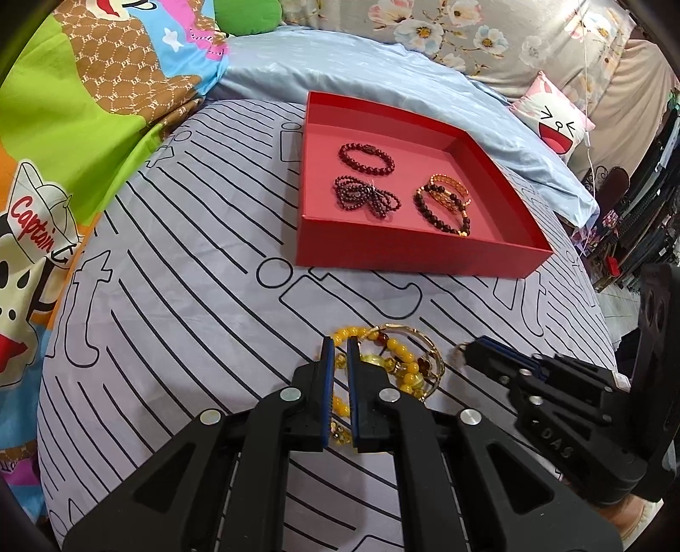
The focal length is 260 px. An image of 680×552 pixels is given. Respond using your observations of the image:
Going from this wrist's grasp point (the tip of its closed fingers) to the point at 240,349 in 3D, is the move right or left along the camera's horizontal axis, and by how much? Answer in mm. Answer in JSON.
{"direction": "left", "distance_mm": 59}

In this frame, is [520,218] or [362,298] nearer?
[362,298]

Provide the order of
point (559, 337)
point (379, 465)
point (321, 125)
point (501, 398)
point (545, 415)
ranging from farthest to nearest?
point (321, 125) → point (559, 337) → point (501, 398) → point (379, 465) → point (545, 415)

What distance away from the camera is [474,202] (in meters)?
0.289

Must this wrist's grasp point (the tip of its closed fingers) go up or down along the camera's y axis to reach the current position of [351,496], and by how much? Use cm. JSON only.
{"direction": "down", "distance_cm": 9.1}

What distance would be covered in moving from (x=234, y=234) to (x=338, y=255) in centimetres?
8.2

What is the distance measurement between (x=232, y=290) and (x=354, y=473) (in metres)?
0.138

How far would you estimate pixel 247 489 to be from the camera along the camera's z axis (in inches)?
1.60

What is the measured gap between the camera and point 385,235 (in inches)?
6.19

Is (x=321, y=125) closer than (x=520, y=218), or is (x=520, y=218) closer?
(x=520, y=218)

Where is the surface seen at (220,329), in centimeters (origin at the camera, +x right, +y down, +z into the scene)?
(-7.3, 3.3, 14.7)

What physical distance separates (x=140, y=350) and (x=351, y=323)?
0.461 feet

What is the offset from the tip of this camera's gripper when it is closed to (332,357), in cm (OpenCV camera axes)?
(-0.3, -0.2, -2.8)

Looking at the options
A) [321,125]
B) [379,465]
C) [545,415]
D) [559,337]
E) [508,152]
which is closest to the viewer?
[545,415]

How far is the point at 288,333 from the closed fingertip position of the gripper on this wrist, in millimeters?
41

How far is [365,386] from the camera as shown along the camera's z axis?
8.4cm

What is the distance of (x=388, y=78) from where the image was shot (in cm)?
45.3

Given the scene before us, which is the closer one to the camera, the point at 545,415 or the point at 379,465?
the point at 545,415

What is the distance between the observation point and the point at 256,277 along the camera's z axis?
171 mm

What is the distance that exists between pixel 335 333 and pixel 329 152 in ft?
0.680

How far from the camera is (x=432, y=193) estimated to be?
26.7 centimetres

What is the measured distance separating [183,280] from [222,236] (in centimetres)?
4.5

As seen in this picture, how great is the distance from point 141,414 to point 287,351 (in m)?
0.104

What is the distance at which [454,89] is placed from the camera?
0.632 metres

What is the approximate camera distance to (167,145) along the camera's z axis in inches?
9.20

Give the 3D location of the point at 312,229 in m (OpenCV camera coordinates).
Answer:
(-0.016, -0.027, 0.149)

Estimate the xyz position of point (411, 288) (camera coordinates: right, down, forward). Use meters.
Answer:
(0.054, 0.010, 0.194)
